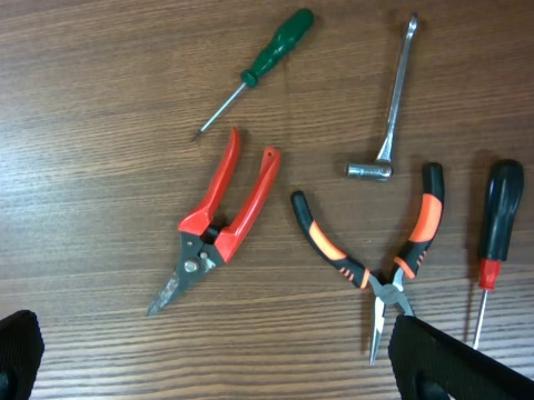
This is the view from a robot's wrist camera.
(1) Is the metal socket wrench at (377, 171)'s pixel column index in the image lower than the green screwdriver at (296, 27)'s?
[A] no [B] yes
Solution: [A] no
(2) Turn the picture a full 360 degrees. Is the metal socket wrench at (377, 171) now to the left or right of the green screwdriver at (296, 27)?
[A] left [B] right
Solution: [B] right
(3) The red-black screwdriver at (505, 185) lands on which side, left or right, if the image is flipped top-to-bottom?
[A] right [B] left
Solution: [A] right
